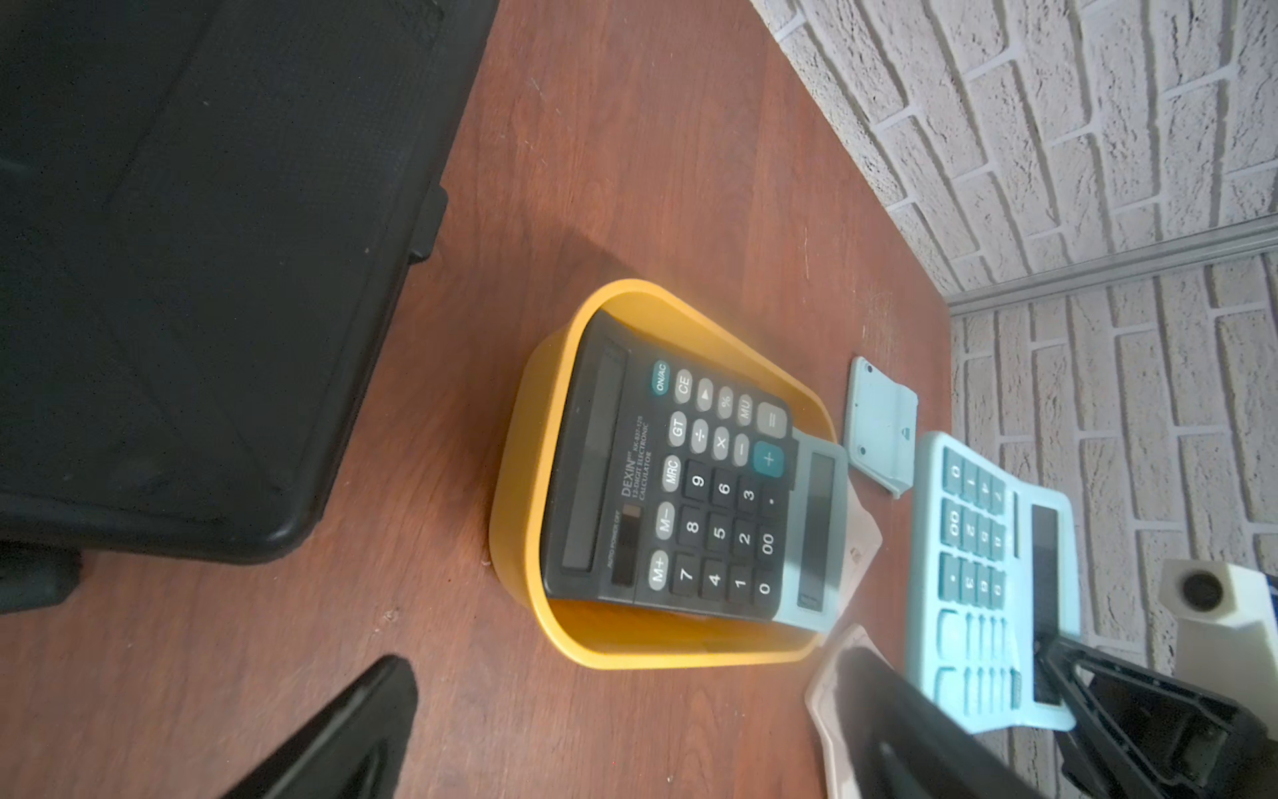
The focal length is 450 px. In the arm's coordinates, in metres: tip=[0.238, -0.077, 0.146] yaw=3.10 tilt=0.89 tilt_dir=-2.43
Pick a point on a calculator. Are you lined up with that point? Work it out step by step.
Calculator: pixel (992, 550)
Going straight down, the gripper lands at: (419, 558)
Gap right in the image ≈ 0.217 m
Gap up in the image ≈ -0.002 m
Image right, in the arm's axes = (cos(yaw), sin(yaw)) = (cos(3.10), sin(3.10)) = (-0.999, 0.042)
Image up, in the arm's axes = (-sin(yaw), cos(yaw)) = (-0.042, -0.999)
Move = gap right × image right + gap up × image up = 0.217 × (-0.999, 0.042) + (-0.002) × (-0.042, -0.999) = (-0.217, 0.011) m
New position = tip + move = (0.238, -0.077) + (-0.217, 0.011) = (0.021, -0.066) m
Length of the move = √((-0.217)² + 0.011²) = 0.217 m
Lined up (within 0.02 m)? 0.217 ≥ 0.02, so no
